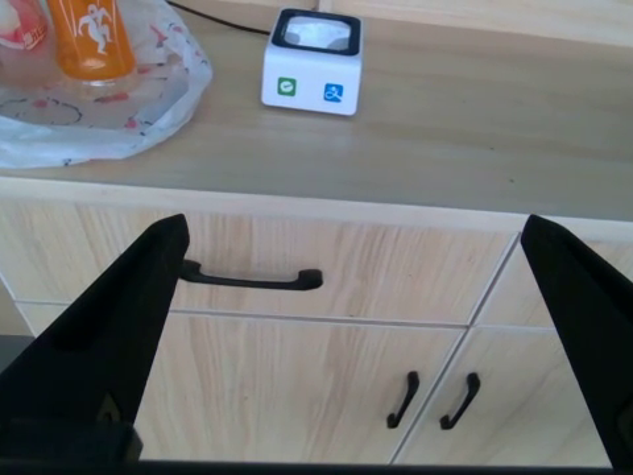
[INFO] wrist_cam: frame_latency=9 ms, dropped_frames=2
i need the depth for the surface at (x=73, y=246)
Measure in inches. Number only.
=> 14.6
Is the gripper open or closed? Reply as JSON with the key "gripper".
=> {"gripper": "open"}
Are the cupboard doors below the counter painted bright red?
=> No, the cupboard doors are a pale wood colour.
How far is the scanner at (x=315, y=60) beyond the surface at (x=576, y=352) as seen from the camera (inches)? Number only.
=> 12.1
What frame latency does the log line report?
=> The log line reports a frame latency of 9 ms.
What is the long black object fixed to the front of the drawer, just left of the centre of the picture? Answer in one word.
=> Handle
